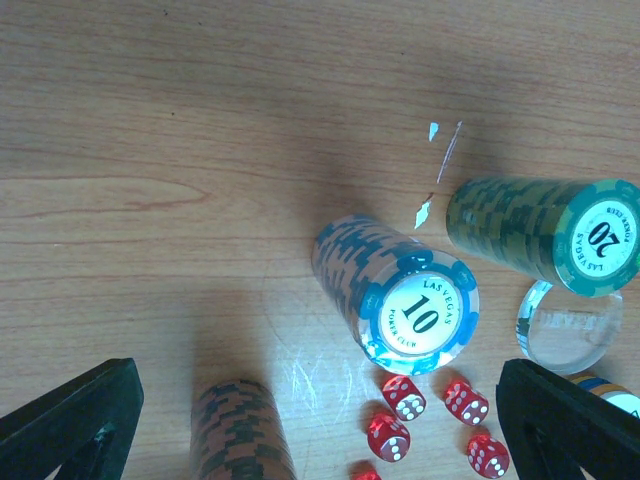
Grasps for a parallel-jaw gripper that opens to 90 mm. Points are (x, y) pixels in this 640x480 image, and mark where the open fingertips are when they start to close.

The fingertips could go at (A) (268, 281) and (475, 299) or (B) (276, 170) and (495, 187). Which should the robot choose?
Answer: A

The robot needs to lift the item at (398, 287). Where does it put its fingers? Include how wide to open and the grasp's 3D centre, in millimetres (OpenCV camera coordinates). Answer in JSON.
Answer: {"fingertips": [[327, 349], [433, 216]], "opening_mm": 63, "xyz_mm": [24, 15, 144]}

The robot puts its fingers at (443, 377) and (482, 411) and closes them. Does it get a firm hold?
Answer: Yes

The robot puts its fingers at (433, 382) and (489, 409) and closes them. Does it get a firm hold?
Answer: Yes

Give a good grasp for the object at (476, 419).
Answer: [[434, 424], [487, 371]]

